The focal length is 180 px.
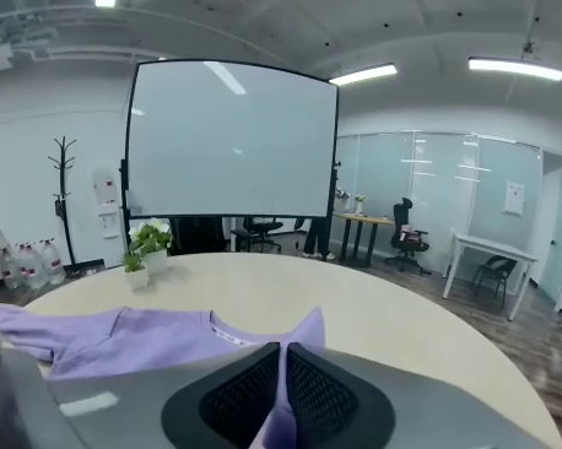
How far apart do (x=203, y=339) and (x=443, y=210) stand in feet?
11.758

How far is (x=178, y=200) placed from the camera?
36.48 inches

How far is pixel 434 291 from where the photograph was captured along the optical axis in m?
1.815

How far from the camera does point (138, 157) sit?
0.825 meters

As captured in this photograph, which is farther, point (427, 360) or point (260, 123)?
point (260, 123)

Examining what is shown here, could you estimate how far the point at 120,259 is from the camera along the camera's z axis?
1.997 meters

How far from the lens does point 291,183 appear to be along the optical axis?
1.085 metres

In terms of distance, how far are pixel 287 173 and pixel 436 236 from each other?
116.60 inches

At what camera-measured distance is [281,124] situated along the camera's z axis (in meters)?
1.004

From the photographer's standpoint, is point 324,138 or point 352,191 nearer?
point 324,138

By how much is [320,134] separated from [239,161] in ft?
1.665

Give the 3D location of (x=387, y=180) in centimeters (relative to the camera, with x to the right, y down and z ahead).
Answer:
(194.1, -85.1, 315.8)

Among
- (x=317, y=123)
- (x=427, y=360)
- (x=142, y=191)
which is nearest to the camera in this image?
(x=427, y=360)

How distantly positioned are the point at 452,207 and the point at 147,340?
367.7 centimetres

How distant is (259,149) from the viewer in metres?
0.998

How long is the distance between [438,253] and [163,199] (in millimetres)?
3661

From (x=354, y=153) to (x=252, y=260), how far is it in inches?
148.14

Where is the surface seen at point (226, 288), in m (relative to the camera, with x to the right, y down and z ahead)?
(-0.125, 0.144, 0.394)

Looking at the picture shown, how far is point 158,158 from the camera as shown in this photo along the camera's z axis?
2.818ft

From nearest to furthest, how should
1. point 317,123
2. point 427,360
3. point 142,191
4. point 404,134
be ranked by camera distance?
point 427,360 → point 142,191 → point 317,123 → point 404,134

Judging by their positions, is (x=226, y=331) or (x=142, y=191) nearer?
(x=226, y=331)

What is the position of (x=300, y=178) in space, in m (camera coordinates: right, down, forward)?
(0.111, -0.273, 1.093)

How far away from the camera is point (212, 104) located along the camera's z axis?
885 mm
